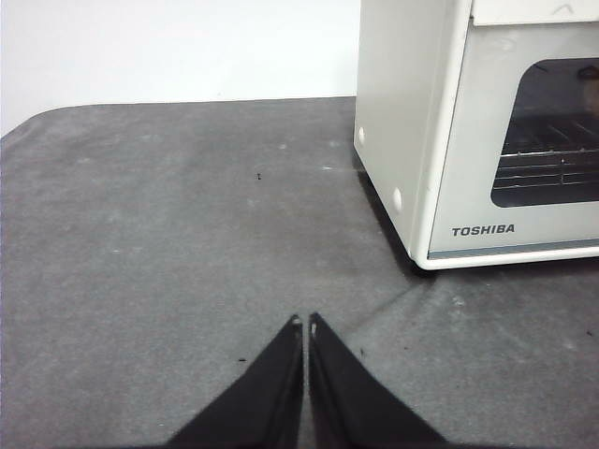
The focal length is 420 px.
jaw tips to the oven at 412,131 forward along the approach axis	6 in
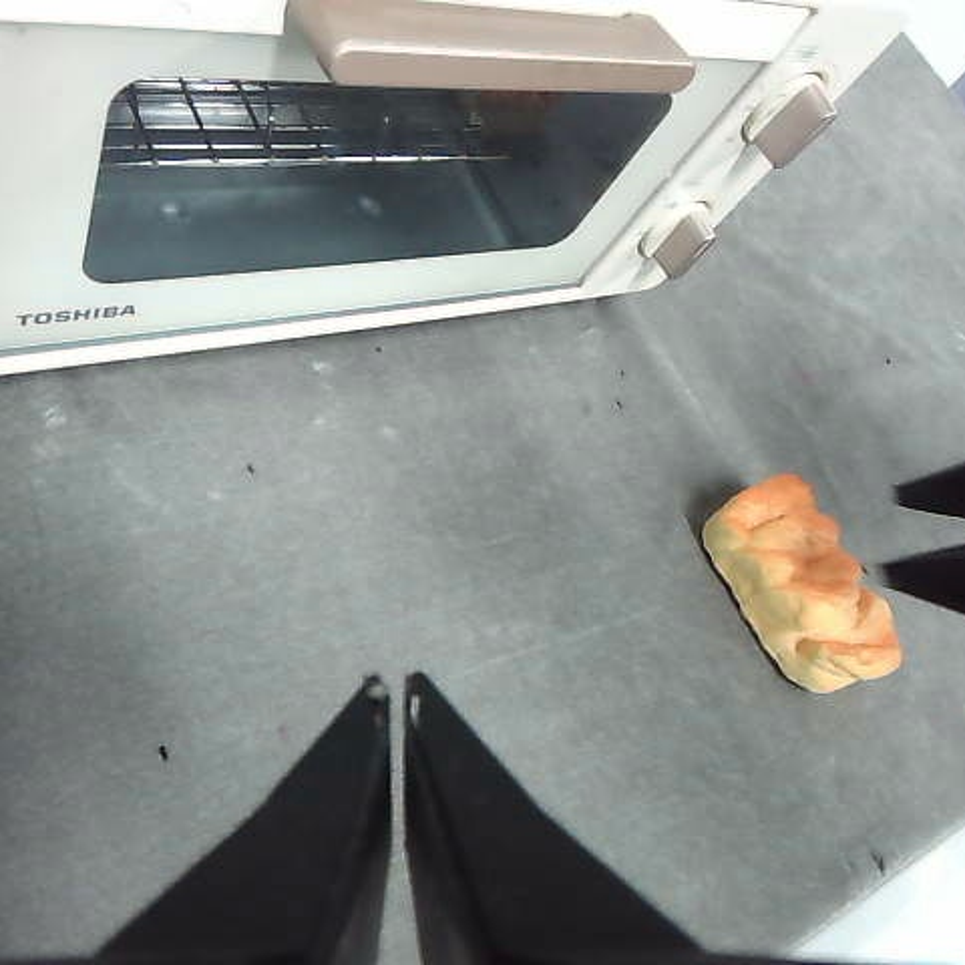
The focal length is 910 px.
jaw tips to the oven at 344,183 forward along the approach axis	14 in
